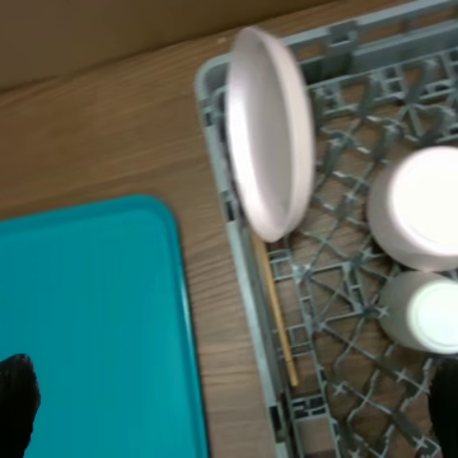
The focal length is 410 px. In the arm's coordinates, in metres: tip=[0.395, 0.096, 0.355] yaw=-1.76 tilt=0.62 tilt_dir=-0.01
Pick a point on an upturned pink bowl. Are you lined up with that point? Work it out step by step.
Upturned pink bowl: at (437, 208)
Going straight down, the gripper lands at: (275, 319)
Gap right in the image: about 0.143 m
Gap up in the image: about 0.098 m
Image right, in the arm's axes = (cos(yaw), sin(yaw)) = (cos(-1.76), sin(-1.76)) = (-0.188, -0.982)
Image up, in the arm's axes = (-sin(yaw), cos(yaw)) = (0.982, -0.188)
Move = gap right * image right + gap up * image up = 0.143 * (-0.188, -0.982) + 0.098 * (0.982, -0.188) = (0.069, -0.159) m
Target = tip + move = (0.395, 0.096) + (0.069, -0.159) = (0.464, -0.063) m
Length of the move = sqrt(0.069^2 + (-0.159)^2) = 0.173 m
Lined up (within 0.02 m)? 0.173 >= 0.02, so no
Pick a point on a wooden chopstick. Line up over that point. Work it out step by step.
Wooden chopstick: at (276, 312)
Going straight down, the gripper lands at: (275, 319)
Gap right in the image: about 0.002 m
Gap up in the image: about 0.006 m
Image right, in the arm's axes = (cos(yaw), sin(yaw)) = (cos(-1.76), sin(-1.76)) = (-0.188, -0.982)
Image up, in the arm's axes = (-sin(yaw), cos(yaw)) = (0.982, -0.188)
Move = gap right * image right + gap up * image up = 0.002 * (-0.188, -0.982) + 0.006 * (0.982, -0.188) = (0.006, -0.003) m
Target = tip + move = (0.395, 0.096) + (0.006, -0.003) = (0.401, 0.093) m
Length of the move = sqrt(0.006^2 + (-0.003)^2) = 0.007 m
Lined up before the move (within 0.02 m)? 0.007 < 0.02, so yes
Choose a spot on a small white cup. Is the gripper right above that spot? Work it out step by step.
Small white cup: at (433, 316)
Going straight down, the gripper lands at: (275, 319)
Gap right in the image: about 0.126 m
Gap up in the image: about 0.006 m
Image right, in the arm's axes = (cos(yaw), sin(yaw)) = (cos(-1.76), sin(-1.76)) = (-0.188, -0.982)
Image up, in the arm's axes = (-sin(yaw), cos(yaw)) = (0.982, -0.188)
Move = gap right * image right + gap up * image up = 0.126 * (-0.188, -0.982) + 0.006 * (0.982, -0.188) = (-0.018, -0.125) m
Target = tip + move = (0.395, 0.096) + (-0.018, -0.125) = (0.377, -0.029) m
Length of the move = sqrt((-0.018)^2 + (-0.125)^2) = 0.126 m
Lined up (within 0.02 m)? 0.126 >= 0.02, so no
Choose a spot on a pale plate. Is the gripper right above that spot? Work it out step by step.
Pale plate: at (266, 127)
Going straight down, the gripper lands at: (275, 319)
Gap right in the image: about -0.003 m
Gap up in the image: about 0.174 m
Image right, in the arm's axes = (cos(yaw), sin(yaw)) = (cos(-1.76), sin(-1.76)) = (-0.188, -0.982)
Image up, in the arm's axes = (-sin(yaw), cos(yaw)) = (0.982, -0.188)
Move = gap right * image right + gap up * image up = -0.003 * (-0.188, -0.982) + 0.174 * (0.982, -0.188) = (0.171, -0.030) m
Target = tip + move = (0.395, 0.096) + (0.171, -0.030) = (0.566, 0.066) m
Length of the move = sqrt(0.171^2 + (-0.030)^2) = 0.174 m
Lined up (within 0.02 m)? 0.174 >= 0.02, so no
